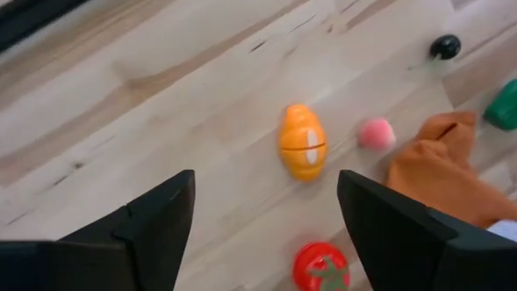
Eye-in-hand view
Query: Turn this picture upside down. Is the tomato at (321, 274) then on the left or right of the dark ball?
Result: right
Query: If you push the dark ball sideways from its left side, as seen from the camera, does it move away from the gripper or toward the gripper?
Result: away from the gripper
